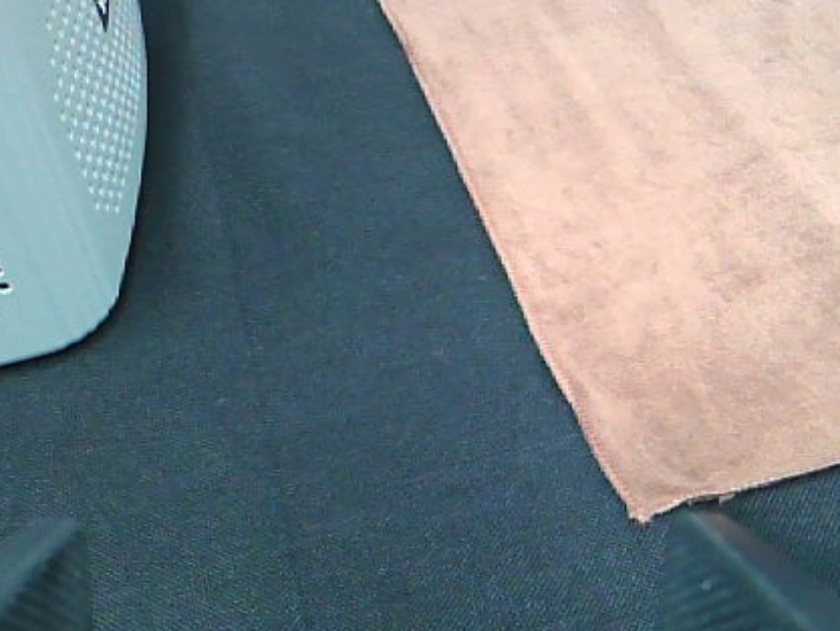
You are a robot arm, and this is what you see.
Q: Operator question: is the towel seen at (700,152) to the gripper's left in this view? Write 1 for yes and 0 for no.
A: 0
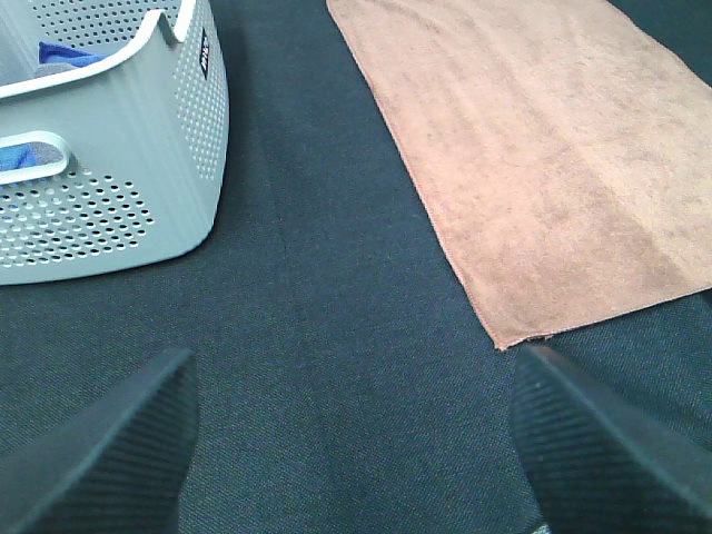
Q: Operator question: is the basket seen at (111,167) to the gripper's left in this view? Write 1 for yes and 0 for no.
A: 1
